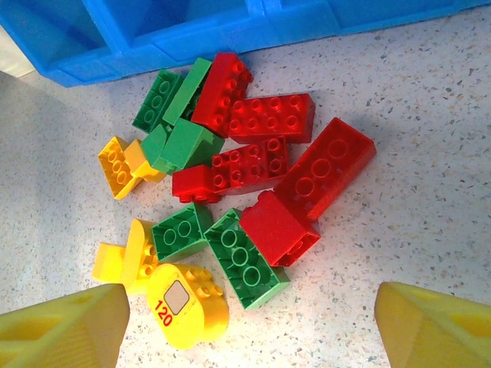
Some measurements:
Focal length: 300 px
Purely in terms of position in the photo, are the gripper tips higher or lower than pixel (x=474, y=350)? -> Higher.
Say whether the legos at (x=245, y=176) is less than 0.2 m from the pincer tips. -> Yes.
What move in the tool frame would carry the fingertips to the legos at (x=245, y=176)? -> Left 0.003 m, down 0.020 m, forward 0.136 m.
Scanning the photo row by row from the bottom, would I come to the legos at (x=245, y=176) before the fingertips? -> No.
